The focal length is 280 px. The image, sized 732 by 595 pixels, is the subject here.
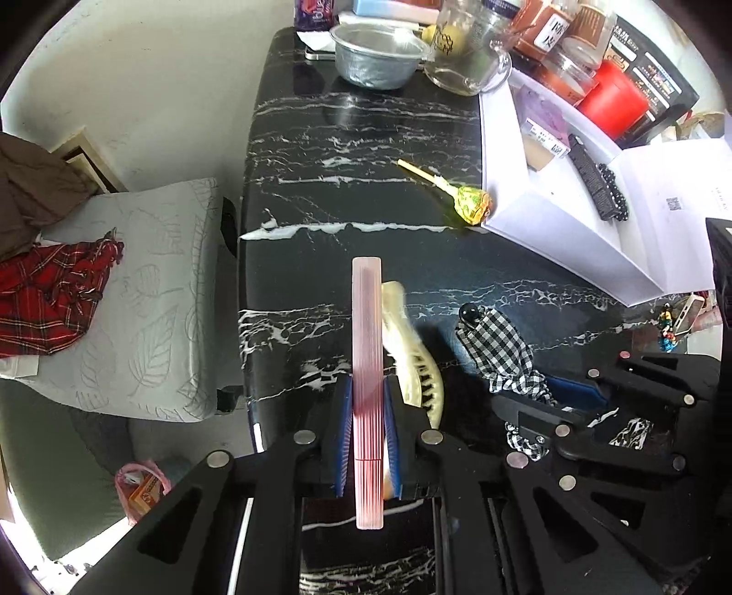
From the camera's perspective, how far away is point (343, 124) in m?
0.199

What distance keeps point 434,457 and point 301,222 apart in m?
0.154

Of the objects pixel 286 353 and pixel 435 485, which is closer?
pixel 435 485

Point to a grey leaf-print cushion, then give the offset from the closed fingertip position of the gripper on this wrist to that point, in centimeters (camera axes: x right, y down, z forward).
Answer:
[150, 298], offset (-38.8, -5.5, 27.0)

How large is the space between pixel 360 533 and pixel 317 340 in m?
0.127

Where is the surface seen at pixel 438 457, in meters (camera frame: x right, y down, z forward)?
(0.021, 0.042, 0.070)

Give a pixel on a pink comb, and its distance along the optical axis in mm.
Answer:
(366,348), 119 mm

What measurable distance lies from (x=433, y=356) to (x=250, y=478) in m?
0.127

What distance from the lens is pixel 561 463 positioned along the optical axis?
3.07 inches

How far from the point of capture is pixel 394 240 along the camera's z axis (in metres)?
0.180

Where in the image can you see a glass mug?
(462, 60)

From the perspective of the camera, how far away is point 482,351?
136 millimetres

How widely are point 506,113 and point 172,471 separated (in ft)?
3.450

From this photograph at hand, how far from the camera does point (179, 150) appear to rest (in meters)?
0.448

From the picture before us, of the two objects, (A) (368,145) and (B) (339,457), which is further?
(A) (368,145)

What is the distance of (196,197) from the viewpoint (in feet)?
1.515

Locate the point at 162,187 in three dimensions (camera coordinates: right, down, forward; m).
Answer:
(-0.442, -0.265, 0.452)

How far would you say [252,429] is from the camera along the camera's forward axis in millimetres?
146

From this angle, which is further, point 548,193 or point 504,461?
point 548,193

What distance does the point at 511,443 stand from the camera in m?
0.141
